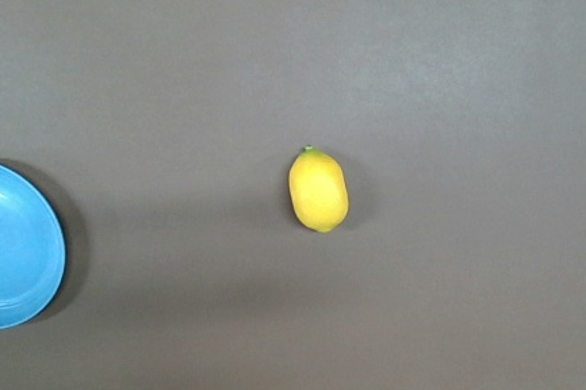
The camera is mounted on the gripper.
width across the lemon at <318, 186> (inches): 2.2
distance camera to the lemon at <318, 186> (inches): 20.9
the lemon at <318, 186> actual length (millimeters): 94
